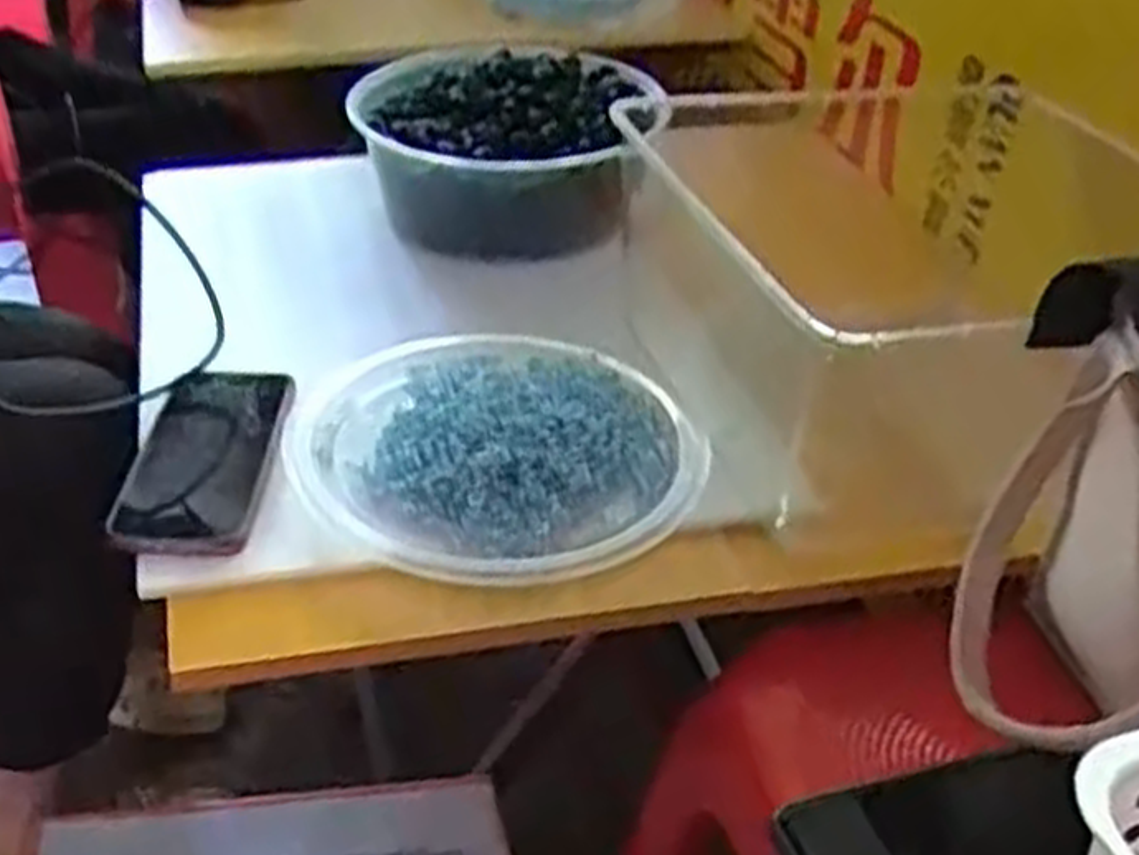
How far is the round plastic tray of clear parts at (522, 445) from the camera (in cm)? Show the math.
Edges: (283, 461), (710, 461)
Real span ≈ 24.4 cm
Span in pixels = 710 − 283 = 427 px
Focal length ≈ 1270 px
Depth = focal length × real span ÷ span in pixels = 1270 × 24.4 ÷ 427 = 72.6 cm
